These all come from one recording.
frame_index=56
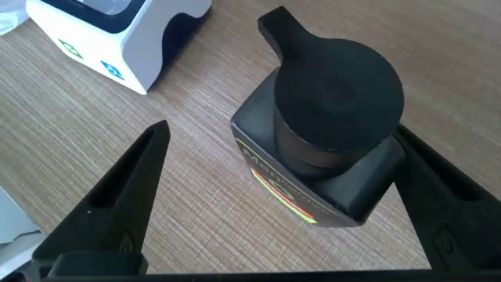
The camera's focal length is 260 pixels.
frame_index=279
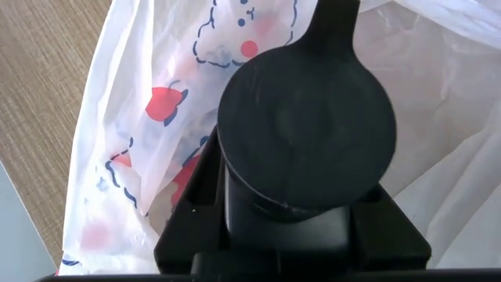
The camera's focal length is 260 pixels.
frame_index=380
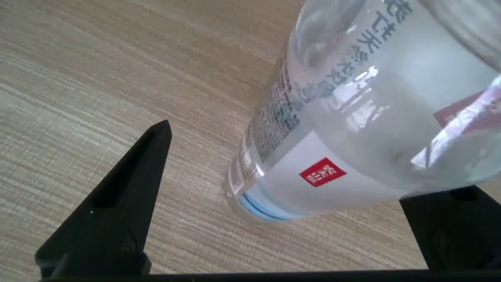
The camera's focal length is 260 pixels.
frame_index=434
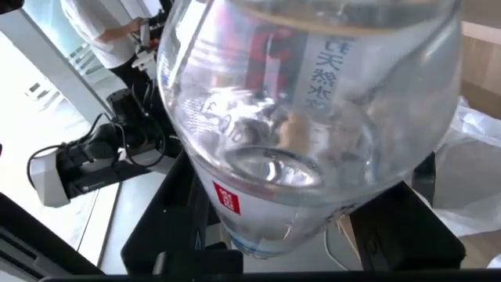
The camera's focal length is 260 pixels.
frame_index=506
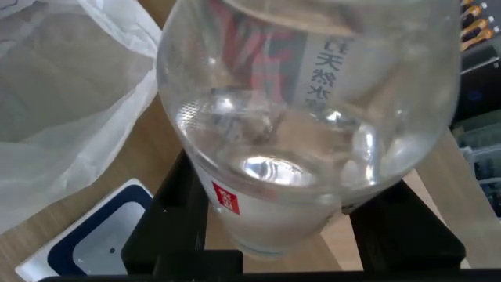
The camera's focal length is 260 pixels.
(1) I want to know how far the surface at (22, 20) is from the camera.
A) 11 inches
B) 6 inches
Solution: A) 11 inches
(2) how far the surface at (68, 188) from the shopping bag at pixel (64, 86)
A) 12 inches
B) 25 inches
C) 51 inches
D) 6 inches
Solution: D) 6 inches
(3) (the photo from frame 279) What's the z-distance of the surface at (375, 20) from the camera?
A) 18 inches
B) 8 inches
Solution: B) 8 inches
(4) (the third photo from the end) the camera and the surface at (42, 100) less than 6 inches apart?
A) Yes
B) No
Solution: B) No
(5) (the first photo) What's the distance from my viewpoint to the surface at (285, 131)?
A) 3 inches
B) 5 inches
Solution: A) 3 inches
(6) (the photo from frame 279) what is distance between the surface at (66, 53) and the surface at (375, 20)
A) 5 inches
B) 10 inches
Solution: B) 10 inches
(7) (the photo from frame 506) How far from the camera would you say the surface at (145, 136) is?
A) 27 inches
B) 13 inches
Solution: B) 13 inches
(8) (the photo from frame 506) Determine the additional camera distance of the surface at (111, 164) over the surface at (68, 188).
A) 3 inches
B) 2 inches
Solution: A) 3 inches
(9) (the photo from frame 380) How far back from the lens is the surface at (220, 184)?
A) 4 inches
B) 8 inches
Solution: B) 8 inches
